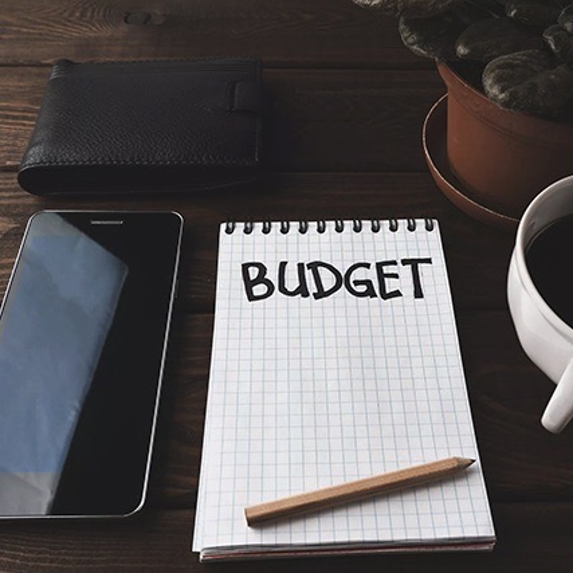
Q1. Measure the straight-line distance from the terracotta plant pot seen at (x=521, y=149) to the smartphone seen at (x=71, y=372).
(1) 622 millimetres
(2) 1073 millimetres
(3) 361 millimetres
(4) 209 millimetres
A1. 4

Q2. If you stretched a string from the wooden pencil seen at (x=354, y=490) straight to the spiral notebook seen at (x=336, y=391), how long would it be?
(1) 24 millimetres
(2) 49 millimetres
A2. 2

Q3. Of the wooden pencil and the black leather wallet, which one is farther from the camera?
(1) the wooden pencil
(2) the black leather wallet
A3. 2

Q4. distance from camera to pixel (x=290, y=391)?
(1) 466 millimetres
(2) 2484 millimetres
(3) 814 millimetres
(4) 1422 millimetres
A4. 1

